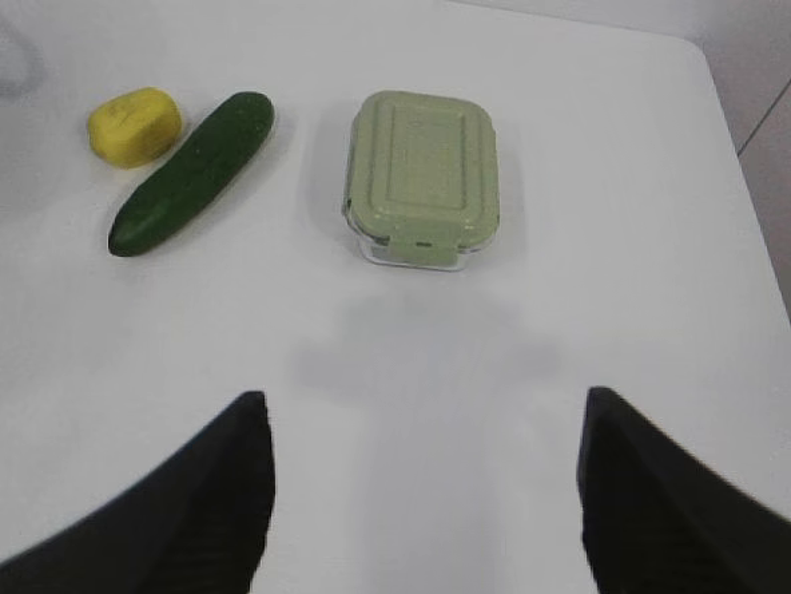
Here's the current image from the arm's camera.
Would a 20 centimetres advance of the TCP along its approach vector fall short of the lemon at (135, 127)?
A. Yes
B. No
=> A. Yes
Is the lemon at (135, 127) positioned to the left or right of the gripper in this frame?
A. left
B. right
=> A. left
